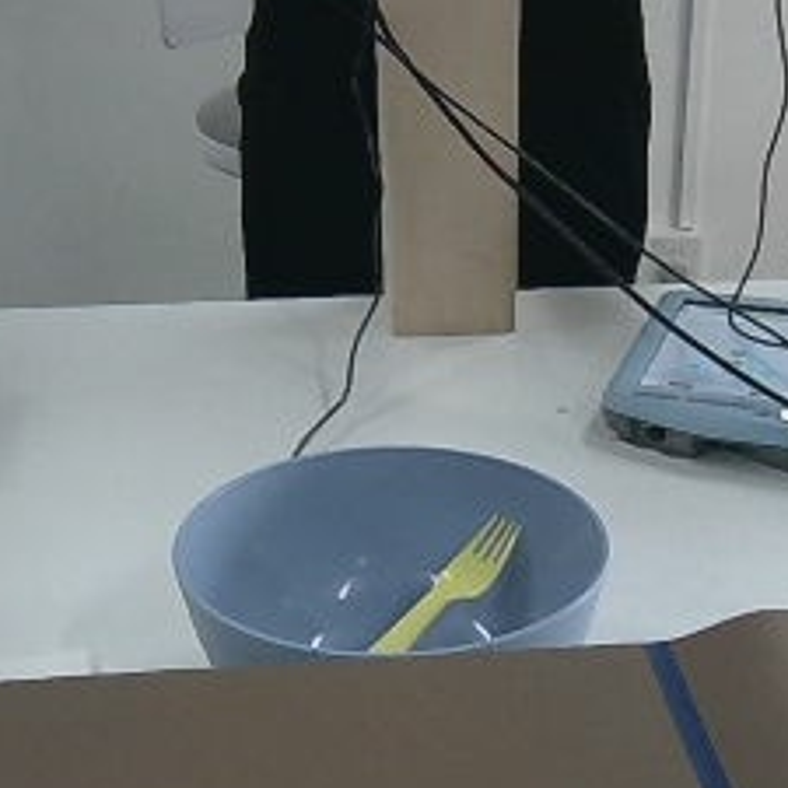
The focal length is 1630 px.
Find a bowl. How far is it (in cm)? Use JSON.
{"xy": [313, 551], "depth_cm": 79.5}
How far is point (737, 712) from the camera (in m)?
0.602
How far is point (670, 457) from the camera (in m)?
1.028
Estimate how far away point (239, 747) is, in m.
0.585
